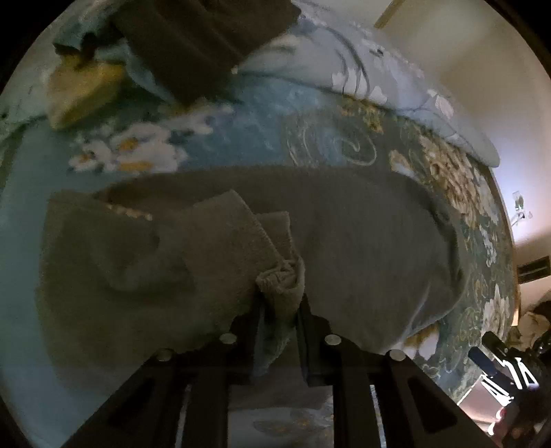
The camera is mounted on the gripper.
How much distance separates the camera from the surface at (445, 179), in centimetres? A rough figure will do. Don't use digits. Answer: thirty-three centimetres
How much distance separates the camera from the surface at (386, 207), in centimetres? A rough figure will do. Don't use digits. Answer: twenty-one centimetres
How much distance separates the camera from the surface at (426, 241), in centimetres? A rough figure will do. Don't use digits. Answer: twenty-one centimetres
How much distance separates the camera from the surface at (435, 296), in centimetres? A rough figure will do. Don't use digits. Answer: nineteen centimetres
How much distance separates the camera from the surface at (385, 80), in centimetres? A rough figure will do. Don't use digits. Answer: twenty-nine centimetres
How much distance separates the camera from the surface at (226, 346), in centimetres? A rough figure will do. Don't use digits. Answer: seven centimetres
